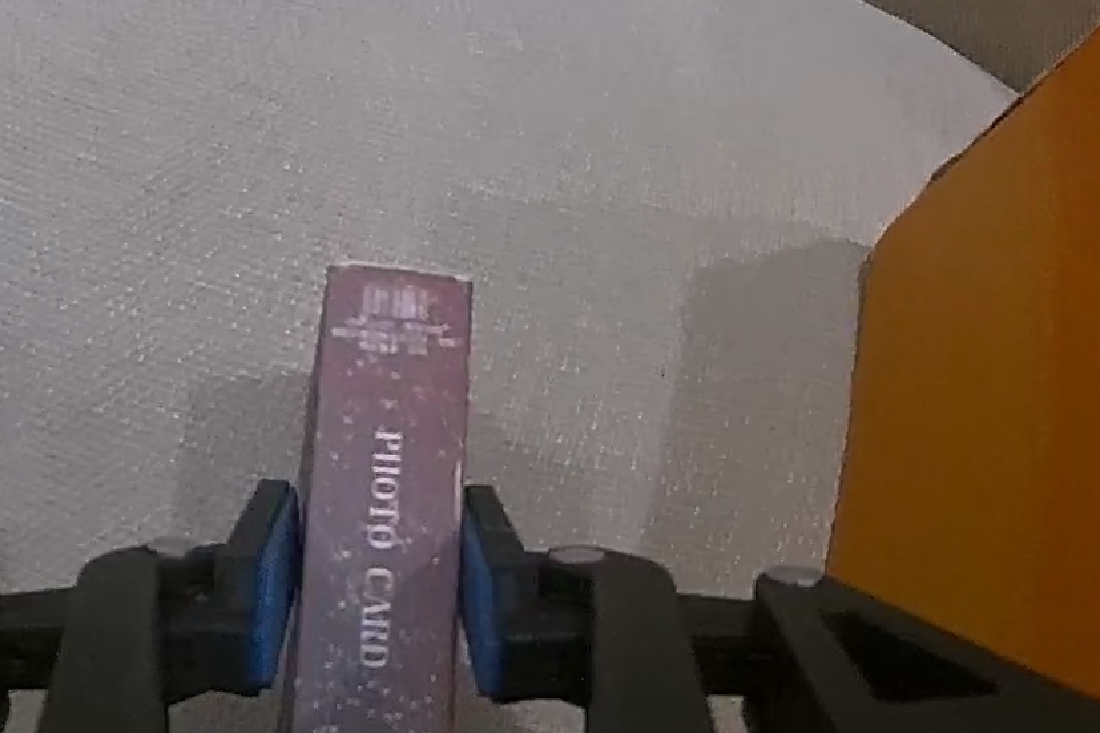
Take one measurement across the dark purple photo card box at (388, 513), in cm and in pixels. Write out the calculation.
True span ≈ 2.0 cm
Edges: (304, 508), (460, 518)
Apparent span = √((460 - 304)² + (518 - 508)²) = 156 px
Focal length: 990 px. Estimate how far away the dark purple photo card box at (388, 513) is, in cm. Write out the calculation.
Distance from the camera = focal length · true span / apparent span = 990 · 2.0 / 156 = 12.7 cm
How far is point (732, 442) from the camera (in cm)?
19.5
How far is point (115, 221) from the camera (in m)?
0.202
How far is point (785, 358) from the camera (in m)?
0.203
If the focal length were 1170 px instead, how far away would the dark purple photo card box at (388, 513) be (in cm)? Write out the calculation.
Distance from the camera = focal length · true span / apparent span = 1170 · 2.0 / 156 = 15.0 cm
